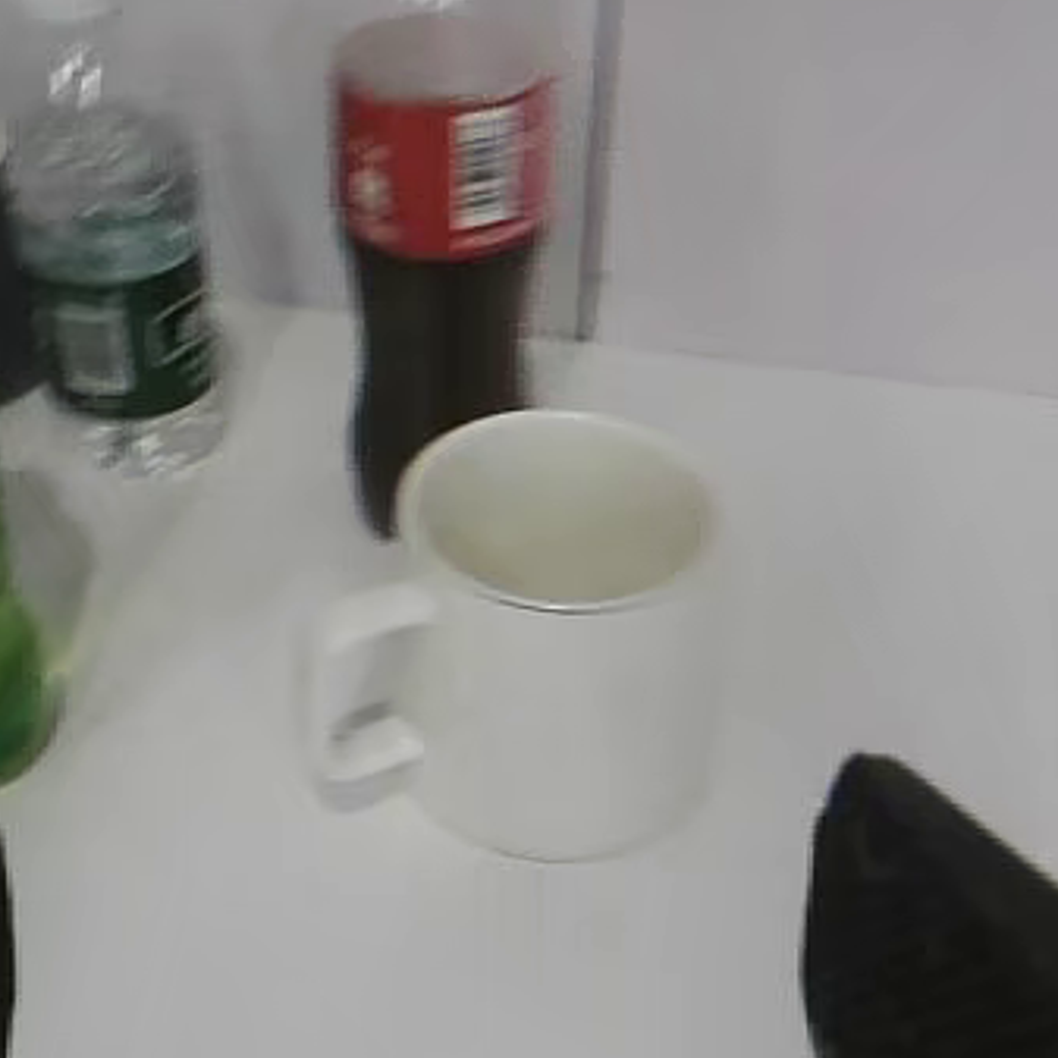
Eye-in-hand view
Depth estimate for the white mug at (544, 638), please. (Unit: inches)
around 13.5 inches

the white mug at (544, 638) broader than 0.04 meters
yes

